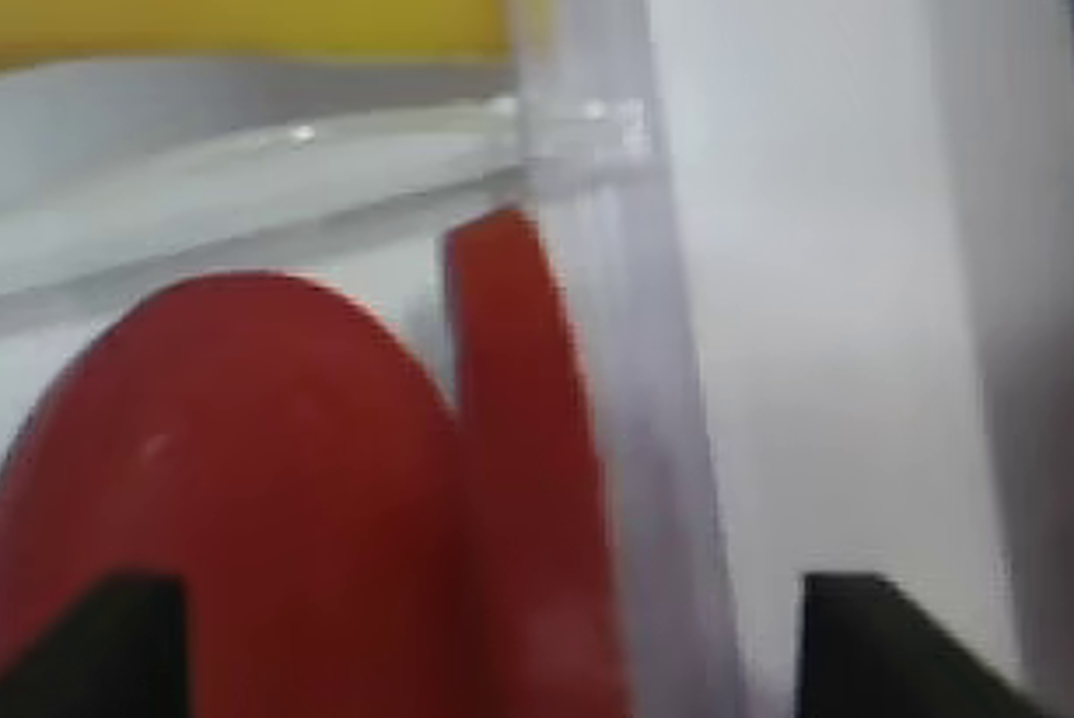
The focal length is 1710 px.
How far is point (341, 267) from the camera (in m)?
0.225
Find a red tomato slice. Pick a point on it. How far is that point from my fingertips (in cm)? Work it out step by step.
Where the fingertips would meet: at (501, 693), depth ≈ 12.1 cm
Red tomato slice: at (526, 415), depth ≈ 13.6 cm
Ahead = object depth − fingertip depth = 13.6 − 12.1 = 1.5 cm
Right of the fingertips ≈ 0.2 cm
Down from the fingertips ≈ -1.9 cm
Total distance = √(ahead² + right² + down²) = √(1.5² + 0.2² + (-1.9)²) = 2.4 cm
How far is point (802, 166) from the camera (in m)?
0.191
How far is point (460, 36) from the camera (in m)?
0.187
